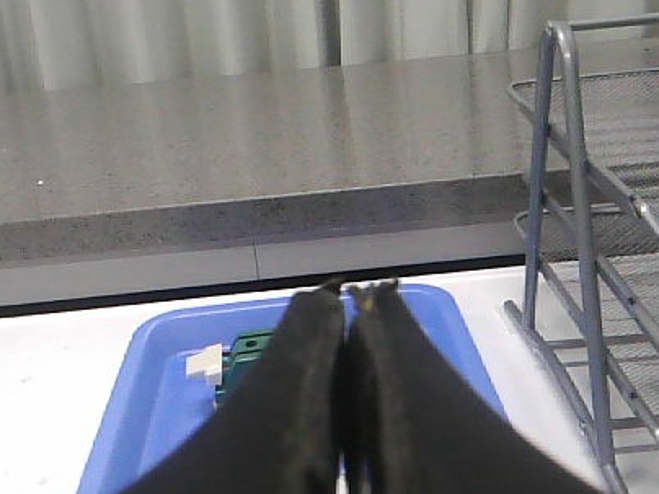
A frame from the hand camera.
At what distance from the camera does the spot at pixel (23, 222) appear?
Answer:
739 millimeters.
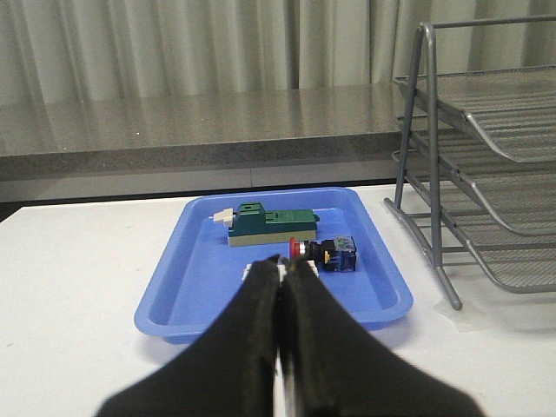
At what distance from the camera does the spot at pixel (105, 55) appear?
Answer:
1223 millimeters.
